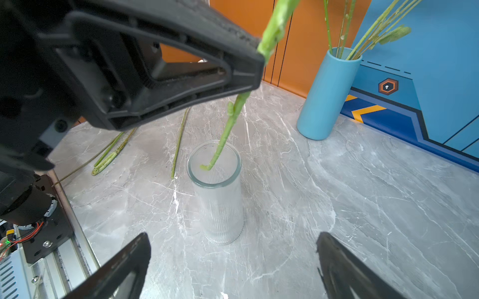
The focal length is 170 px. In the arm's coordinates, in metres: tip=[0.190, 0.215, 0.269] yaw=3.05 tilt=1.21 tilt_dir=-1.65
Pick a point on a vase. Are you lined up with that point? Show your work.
Vase: at (328, 92)
Going straight down, the gripper lands at: (235, 286)
Gap right in the image ≈ 0.225 m
Gap up in the image ≈ 0.324 m
Image right, in the arm's axes = (cos(yaw), sin(yaw)) = (cos(3.05), sin(3.05)) = (-0.996, 0.091)
Image up, in the arm's axes = (-sin(yaw), cos(yaw)) = (-0.091, -0.996)
Move = gap right * image right + gap up * image up = 0.225 * (-0.996, 0.091) + 0.324 * (-0.091, -0.996) = (-0.254, -0.302) m
New position = tip + move = (0.190, 0.215) + (-0.254, -0.302) = (-0.064, -0.087) m
Distance to move = sqrt((-0.254)^2 + (-0.302)^2) = 0.395 m
Lined up (within 0.02 m)? 0.395 >= 0.02, so no
